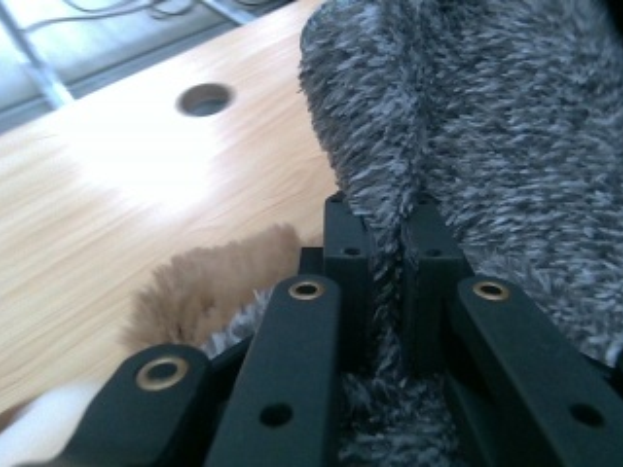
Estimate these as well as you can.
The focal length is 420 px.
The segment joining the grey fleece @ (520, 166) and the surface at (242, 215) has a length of 19.8 centimetres.
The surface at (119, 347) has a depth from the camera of 24.6 centimetres.
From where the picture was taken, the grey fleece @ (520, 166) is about 14.2 centimetres away.
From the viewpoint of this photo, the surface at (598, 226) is 13.3 centimetres away.
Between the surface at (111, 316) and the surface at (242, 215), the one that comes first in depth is the surface at (111, 316).
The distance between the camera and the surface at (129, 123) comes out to 37.5 centimetres.
